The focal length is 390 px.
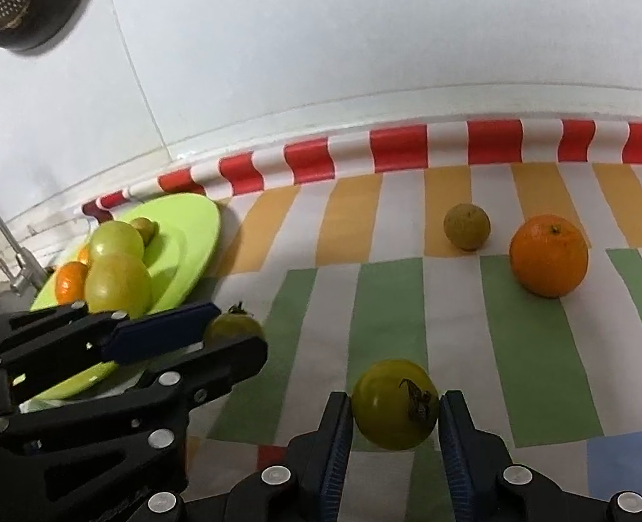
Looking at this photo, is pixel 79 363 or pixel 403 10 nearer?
pixel 79 363

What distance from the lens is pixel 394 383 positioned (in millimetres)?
109

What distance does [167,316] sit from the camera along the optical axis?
0.157 metres

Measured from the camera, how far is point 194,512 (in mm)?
68

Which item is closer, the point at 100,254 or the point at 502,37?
the point at 502,37

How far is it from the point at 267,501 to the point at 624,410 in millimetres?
144

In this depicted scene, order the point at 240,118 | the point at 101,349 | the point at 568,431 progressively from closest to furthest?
the point at 568,431 < the point at 101,349 < the point at 240,118

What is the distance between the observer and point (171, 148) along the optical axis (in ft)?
1.183

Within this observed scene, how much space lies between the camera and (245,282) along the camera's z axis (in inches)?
9.80

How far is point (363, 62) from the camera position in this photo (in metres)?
0.276

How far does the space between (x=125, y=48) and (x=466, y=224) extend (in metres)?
0.341

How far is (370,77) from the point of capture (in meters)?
0.282

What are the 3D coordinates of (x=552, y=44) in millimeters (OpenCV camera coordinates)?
(166, -174, 223)

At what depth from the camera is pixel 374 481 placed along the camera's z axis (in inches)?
5.15

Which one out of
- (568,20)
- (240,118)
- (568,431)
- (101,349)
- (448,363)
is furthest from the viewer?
(240,118)

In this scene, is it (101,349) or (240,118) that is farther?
(240,118)

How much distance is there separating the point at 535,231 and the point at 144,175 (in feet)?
1.191

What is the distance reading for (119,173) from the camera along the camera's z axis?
1.280 feet

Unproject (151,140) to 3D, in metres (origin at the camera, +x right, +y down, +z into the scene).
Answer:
(-0.178, -0.125, 0.358)

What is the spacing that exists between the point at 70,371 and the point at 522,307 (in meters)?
0.212

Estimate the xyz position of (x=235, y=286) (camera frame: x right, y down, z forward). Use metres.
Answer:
(-0.057, 0.016, 0.249)

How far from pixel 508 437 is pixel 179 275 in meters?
0.225

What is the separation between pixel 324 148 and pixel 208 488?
0.251 m
